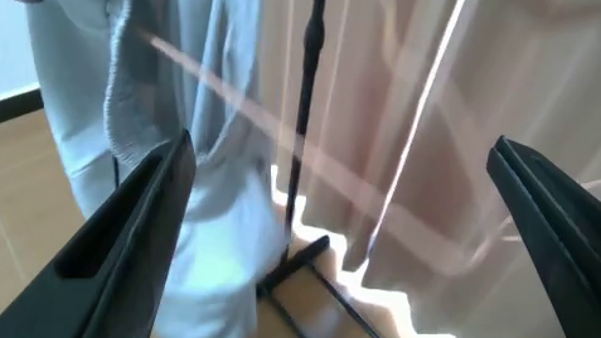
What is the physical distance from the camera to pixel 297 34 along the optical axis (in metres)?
0.956

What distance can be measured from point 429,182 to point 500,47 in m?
0.344

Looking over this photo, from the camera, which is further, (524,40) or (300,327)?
(300,327)

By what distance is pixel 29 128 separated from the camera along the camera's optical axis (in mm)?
1739

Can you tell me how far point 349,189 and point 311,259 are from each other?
0.291m

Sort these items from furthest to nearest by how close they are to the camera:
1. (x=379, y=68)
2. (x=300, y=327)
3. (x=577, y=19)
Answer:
(x=300, y=327) > (x=379, y=68) > (x=577, y=19)

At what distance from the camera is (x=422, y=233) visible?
3.287 ft

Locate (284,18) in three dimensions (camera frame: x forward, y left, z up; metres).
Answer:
(0.969, 0.039, 0.355)

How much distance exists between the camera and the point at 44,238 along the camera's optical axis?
140.2 cm

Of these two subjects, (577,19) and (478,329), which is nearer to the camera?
(577,19)

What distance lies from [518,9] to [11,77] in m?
1.958

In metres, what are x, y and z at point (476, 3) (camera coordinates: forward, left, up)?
(0.620, -0.271, 0.255)

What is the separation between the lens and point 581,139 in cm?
60.9

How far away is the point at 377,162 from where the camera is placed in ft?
3.204

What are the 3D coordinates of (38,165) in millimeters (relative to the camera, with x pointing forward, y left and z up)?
(1611, 1015, 12)

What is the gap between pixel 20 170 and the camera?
1601 millimetres

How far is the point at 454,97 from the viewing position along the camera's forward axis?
2.416ft

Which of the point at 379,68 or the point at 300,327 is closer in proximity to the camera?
the point at 379,68

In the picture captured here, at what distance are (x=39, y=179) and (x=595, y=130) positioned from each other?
1.728 metres

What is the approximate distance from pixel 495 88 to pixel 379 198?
0.447 metres

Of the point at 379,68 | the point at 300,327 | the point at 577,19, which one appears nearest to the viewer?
the point at 577,19

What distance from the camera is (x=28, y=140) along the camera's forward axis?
1694 mm

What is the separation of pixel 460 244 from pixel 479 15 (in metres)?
0.512
